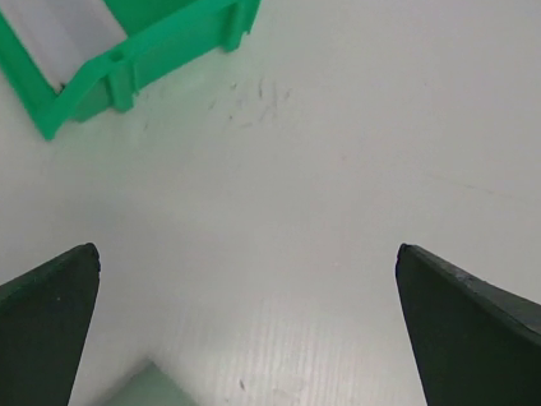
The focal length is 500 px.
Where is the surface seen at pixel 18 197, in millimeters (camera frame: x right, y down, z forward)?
(-163, -4, 316)

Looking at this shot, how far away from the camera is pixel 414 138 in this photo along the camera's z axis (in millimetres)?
384

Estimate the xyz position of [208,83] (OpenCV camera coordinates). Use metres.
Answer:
(-0.045, -0.086, 0.358)

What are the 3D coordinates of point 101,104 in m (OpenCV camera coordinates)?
(-0.110, -0.064, 0.321)

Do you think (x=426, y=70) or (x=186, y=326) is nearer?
(x=186, y=326)

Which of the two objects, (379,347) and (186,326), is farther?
(379,347)

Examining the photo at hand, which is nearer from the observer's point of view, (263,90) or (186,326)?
(186,326)

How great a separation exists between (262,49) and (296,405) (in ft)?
0.825

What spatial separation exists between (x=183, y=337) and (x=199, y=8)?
0.201 metres

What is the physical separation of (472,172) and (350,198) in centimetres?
10.3

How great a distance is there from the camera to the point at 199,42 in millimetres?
332

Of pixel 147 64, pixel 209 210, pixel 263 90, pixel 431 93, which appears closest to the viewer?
pixel 147 64

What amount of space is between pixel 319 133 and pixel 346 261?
94 mm

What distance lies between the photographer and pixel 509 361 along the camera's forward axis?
87mm

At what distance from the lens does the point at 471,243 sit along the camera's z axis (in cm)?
37.6

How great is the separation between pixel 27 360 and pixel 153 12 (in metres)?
0.311

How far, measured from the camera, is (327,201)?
1.176ft

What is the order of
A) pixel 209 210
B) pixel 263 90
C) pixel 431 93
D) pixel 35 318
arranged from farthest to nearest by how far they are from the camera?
pixel 431 93
pixel 263 90
pixel 209 210
pixel 35 318

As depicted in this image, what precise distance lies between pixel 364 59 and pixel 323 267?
0.540 ft

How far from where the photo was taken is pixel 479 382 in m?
0.098

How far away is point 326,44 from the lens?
1.261 feet

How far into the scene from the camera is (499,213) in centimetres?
38.6

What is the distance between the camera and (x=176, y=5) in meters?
0.363
